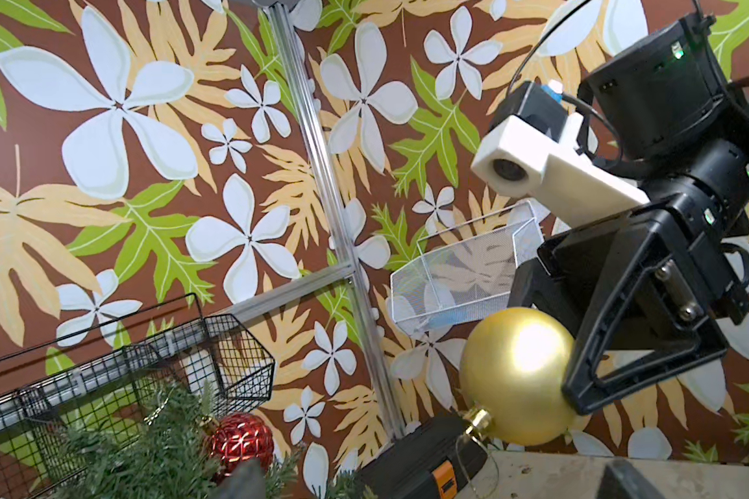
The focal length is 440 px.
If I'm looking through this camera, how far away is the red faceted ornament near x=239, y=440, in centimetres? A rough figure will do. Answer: 32 centimetres.
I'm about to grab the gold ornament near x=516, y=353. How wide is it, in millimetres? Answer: 44 millimetres.
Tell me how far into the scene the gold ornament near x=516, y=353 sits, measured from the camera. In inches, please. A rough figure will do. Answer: 7 inches.
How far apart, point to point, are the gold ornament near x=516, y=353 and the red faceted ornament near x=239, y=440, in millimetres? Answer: 243 millimetres.
